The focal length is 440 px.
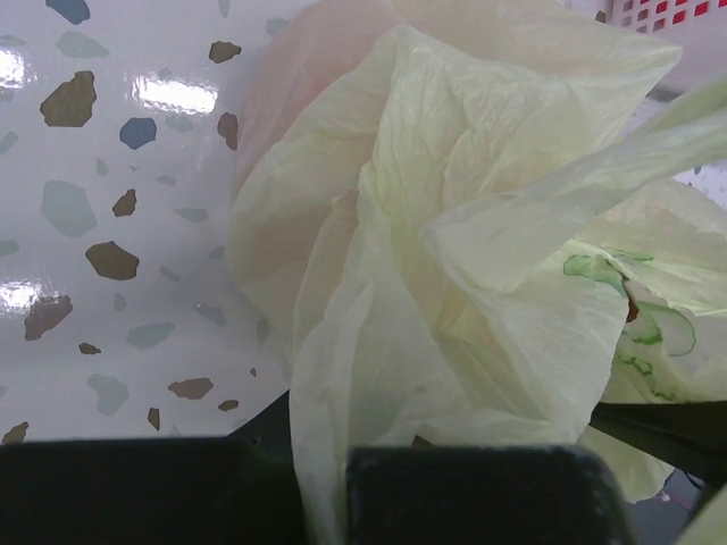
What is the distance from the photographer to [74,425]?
0.647 ft

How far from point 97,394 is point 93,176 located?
0.098 metres

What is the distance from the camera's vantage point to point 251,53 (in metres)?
0.206

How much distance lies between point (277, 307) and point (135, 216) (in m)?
0.078

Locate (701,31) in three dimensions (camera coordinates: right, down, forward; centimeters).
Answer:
(19.3, -14.3, 25.7)

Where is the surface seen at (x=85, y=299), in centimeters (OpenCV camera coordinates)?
(-12.4, 1.0, 19.1)

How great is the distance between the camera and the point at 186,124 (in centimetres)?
19.8

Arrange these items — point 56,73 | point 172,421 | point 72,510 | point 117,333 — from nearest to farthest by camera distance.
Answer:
point 72,510 < point 56,73 < point 117,333 < point 172,421

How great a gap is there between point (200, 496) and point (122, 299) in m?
0.191

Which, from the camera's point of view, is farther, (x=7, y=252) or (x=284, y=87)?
(x=284, y=87)

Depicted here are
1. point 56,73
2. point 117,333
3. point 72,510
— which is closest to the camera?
point 72,510

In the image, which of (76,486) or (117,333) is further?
(117,333)

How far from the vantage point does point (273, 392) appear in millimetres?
246

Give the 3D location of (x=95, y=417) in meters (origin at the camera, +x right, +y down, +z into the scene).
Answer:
(-0.126, 0.065, 0.202)

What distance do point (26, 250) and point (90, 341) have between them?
4.6cm

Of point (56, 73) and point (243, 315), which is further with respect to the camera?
point (243, 315)

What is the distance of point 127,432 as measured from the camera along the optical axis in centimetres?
21.0

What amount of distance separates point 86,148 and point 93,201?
0.071 ft

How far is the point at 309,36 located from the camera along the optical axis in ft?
0.710

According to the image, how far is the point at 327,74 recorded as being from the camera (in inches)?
8.62

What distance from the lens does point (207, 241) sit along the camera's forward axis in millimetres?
212

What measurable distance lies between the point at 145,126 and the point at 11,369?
11.6 cm

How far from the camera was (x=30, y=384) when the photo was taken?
0.186 meters
